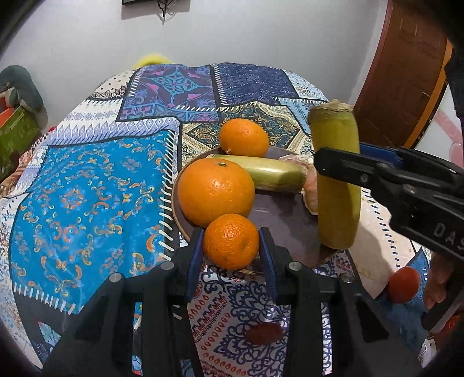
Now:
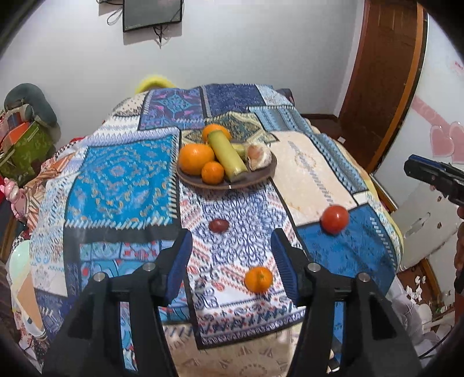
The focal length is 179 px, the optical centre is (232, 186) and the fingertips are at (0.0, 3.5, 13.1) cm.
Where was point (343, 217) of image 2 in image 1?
[414, 282]
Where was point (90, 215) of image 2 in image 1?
[39, 282]
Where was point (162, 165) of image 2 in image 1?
[147, 194]
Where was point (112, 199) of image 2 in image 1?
[63, 260]
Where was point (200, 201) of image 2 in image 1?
[224, 281]
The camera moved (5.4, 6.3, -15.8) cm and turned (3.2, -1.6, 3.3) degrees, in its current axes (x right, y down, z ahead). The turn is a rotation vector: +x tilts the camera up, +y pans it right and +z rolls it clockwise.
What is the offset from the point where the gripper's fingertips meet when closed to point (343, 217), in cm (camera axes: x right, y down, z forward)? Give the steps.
Same point in image 1: (414, 282)
Lens distortion: too large to triangulate
Estimated depth ≈ 23.9 cm
Right of the camera ≈ 17.3 cm
Down from the camera ≈ 4.8 cm
From the fingertips = (right, down, depth) - fingertips = (17.3, 4.8, 23.9) - (0.0, 3.5, 13.1) = (17.3, 1.3, 10.8) cm
Between the fingers? no
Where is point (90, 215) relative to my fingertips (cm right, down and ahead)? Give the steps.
Same point in image 1: (39, 282)
Lens distortion: too large to triangulate
Estimated depth ≈ 22.8 cm
Right of the camera ≈ -24.1 cm
Down from the camera ≈ 4.8 cm
From the fingertips = (right, down, depth) - fingertips = (-24.1, 4.8, 22.8) - (0.0, 3.5, 13.1) = (-24.1, 1.3, 9.7) cm
Between the fingers? no
